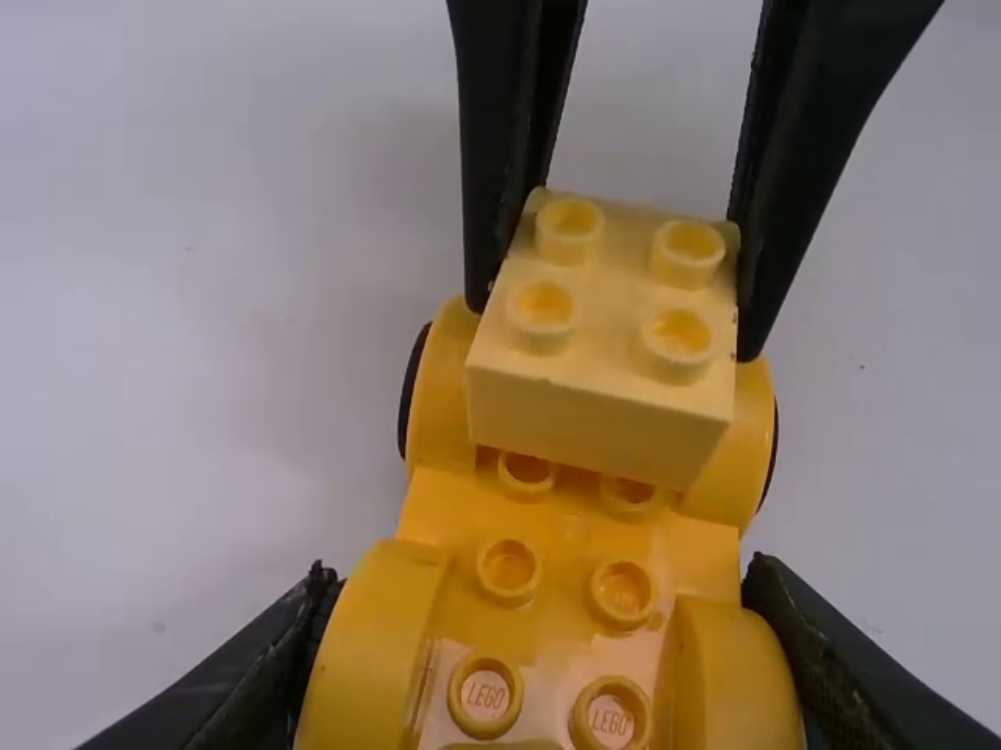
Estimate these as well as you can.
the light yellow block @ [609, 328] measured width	33 millimetres
